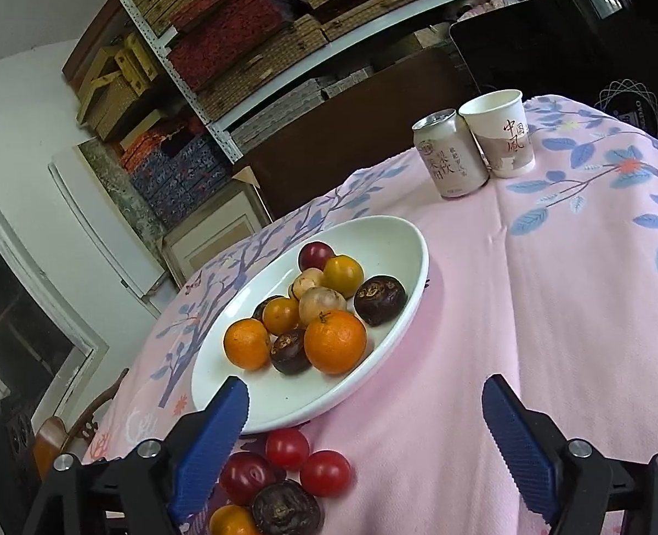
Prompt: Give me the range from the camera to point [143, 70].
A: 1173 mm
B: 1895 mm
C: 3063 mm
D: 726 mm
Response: A

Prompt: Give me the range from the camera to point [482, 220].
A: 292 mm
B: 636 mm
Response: A

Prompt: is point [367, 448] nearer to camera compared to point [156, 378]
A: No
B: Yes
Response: B

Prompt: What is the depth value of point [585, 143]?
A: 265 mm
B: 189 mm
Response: A

